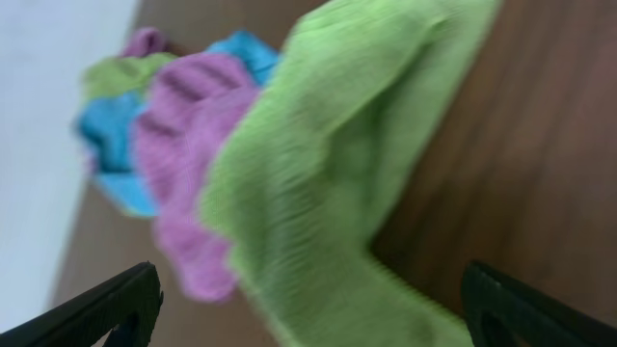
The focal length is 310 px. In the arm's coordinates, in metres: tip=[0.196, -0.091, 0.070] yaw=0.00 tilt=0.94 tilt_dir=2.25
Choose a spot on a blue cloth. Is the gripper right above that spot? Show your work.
Blue cloth: pixel (110, 115)
Going straight down, the gripper lands at: (411, 274)
Offset right in the picture: about -0.278 m
Offset up in the picture: about 0.144 m
Picture right, in the arm's axes = (cos(yaw), sin(yaw)) = (cos(0.00), sin(0.00)) = (1.000, 0.000)
Picture up, in the arm's axes = (-sin(yaw), cos(yaw)) = (0.000, 1.000)
Move = offset right * picture right + offset up * picture up = -0.278 * (1.000, 0.000) + 0.144 * (0.000, 1.000) = (-0.278, 0.144) m
Goal = tip + move = (0.196, -0.091) + (-0.278, 0.144) = (-0.082, 0.053) m
Length of the move = sqrt((-0.278)^2 + 0.144^2) = 0.313 m
Lined up (within 0.02 m)? 0.313 >= 0.02, so no
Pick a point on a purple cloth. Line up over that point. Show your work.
Purple cloth: pixel (148, 42)
Going straight down, the gripper lands at: (411, 274)
Offset right in the picture: about -0.304 m
Offset up in the picture: about 0.262 m
Picture right, in the arm's axes = (cos(yaw), sin(yaw)) = (cos(0.00), sin(0.00)) = (1.000, 0.000)
Picture up, in the arm's axes = (-sin(yaw), cos(yaw)) = (0.000, 1.000)
Move = offset right * picture right + offset up * picture up = -0.304 * (1.000, 0.000) + 0.262 * (0.000, 1.000) = (-0.304, 0.262) m
Goal = tip + move = (0.196, -0.091) + (-0.304, 0.262) = (-0.108, 0.171) m
Length of the move = sqrt((-0.304)^2 + 0.262^2) = 0.401 m
Lined up before the move (within 0.02 m)? 0.401 >= 0.02, so no
